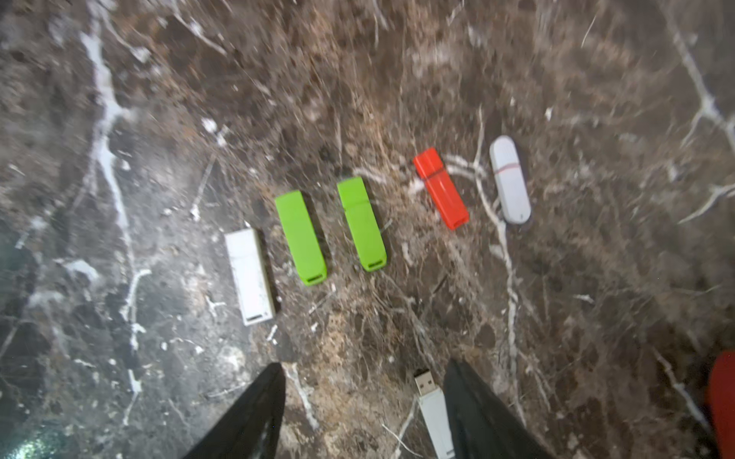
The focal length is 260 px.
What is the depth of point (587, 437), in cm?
19.0
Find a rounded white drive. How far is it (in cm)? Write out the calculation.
Location: (511, 179)
Endpoints: (496, 183), (523, 176)
Size in the image = √((523 - 496)² + (183 - 176)²) = 28 px
Physical size ≈ 2.1 cm
Distance from the camera = focal length × physical size / size in the image = 260 × 2.1 / 28 = 19.5 cm
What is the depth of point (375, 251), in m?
0.173
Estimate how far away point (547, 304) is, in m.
0.193
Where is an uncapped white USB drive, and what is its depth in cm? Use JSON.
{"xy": [433, 410], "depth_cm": 17.2}
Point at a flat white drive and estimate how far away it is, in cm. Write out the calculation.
Location: (250, 277)
Endpoints: (234, 280), (265, 273)
Size in the image = √((265 - 234)² + (280 - 273)²) = 32 px
Physical size ≈ 2.0 cm
Distance from the camera = focal length × physical size / size in the image = 260 × 2.0 / 32 = 16.2 cm
